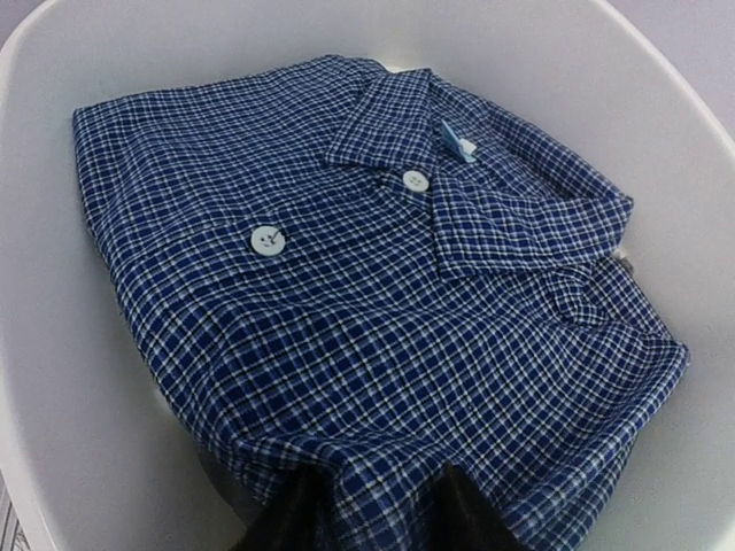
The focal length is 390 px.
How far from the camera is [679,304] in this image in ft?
0.514

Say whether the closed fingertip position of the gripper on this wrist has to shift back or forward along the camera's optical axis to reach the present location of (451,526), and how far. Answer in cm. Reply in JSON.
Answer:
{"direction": "back", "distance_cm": 2.4}

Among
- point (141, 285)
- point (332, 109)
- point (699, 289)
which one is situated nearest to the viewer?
point (141, 285)

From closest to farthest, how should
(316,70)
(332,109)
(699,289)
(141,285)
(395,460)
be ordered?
(395,460) < (141,285) < (699,289) < (332,109) < (316,70)

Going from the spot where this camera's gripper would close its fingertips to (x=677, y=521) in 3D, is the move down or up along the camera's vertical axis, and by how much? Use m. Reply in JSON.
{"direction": "down", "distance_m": 0.032}

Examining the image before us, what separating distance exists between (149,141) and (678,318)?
0.280m

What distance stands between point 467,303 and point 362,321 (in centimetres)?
4.8

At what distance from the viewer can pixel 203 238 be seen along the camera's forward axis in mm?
129

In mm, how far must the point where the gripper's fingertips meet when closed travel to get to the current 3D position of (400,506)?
24

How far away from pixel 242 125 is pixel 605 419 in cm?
21.8

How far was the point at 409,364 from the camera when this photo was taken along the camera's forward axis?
12.2 cm

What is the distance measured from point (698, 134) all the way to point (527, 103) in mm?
105

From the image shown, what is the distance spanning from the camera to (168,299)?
11.0cm

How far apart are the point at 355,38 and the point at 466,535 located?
0.285 meters

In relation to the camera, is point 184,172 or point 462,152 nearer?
point 184,172

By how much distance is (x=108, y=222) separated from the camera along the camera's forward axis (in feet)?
0.429

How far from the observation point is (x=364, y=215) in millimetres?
160

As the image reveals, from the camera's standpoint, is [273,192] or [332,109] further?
[332,109]

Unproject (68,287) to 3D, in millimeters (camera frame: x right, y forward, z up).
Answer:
(-118, 117, -2)

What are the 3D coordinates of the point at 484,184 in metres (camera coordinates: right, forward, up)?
(0.054, 0.184, 0.049)

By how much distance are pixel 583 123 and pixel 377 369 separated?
0.540 feet

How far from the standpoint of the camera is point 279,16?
0.196 metres

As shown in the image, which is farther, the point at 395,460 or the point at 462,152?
the point at 462,152

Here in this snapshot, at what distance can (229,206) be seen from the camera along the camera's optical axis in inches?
5.70

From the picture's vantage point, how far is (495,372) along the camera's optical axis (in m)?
0.133

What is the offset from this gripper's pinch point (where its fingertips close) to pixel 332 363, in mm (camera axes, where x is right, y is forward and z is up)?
(-13, 19, 29)

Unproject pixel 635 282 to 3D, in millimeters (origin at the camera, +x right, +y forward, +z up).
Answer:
(142, 179, 0)
